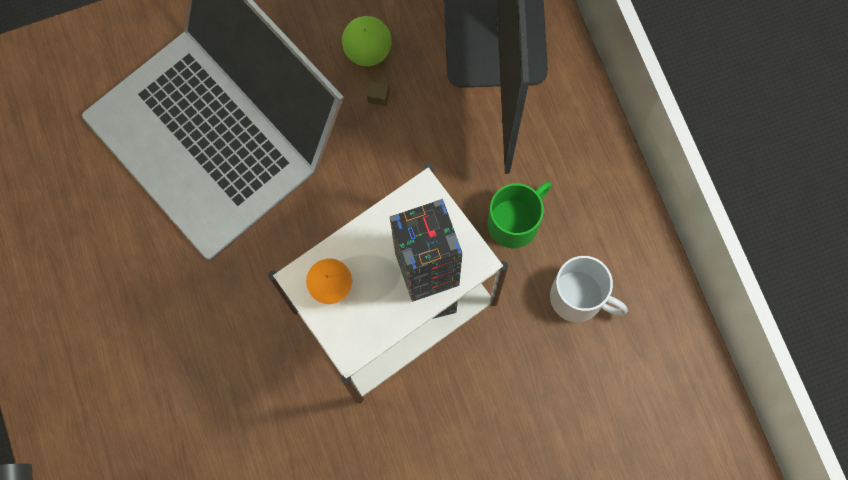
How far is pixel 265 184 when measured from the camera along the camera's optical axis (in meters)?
1.835

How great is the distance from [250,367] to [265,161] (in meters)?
0.339

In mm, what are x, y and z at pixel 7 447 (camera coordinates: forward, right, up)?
(2516, -937, -467)

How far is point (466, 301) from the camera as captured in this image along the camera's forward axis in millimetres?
1784

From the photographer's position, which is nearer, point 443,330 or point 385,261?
point 385,261

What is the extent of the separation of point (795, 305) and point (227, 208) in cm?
140.9

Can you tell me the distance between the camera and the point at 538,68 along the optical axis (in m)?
1.882

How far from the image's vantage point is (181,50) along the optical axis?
6.216 ft

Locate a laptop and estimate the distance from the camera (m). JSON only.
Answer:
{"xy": [220, 122], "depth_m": 1.862}

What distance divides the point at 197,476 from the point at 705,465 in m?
0.786

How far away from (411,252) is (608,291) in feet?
1.555

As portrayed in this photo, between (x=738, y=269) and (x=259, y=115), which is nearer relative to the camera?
(x=738, y=269)

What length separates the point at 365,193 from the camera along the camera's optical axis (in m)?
1.842

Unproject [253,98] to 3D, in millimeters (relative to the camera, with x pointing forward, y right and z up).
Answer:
(1852, -282, 234)

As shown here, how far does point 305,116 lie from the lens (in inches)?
69.40

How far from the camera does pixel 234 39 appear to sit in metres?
1.795

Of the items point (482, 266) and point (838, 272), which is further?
point (838, 272)

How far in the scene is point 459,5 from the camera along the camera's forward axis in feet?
6.271

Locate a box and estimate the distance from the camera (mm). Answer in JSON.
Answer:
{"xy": [427, 249], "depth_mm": 1346}
